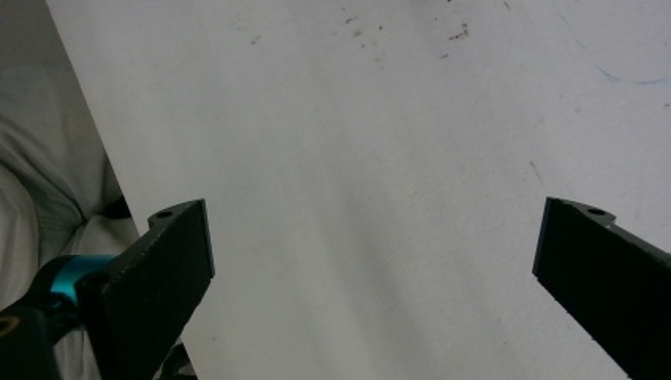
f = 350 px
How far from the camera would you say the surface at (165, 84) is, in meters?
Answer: 0.231 m.
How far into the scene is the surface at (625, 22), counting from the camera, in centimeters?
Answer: 20.7 cm.
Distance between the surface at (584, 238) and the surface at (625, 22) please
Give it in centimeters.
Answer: 20.7 cm.
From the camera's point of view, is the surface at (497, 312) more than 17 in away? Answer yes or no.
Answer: No.
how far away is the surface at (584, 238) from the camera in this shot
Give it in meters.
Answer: 0.079 m.
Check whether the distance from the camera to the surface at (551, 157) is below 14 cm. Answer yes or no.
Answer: No.
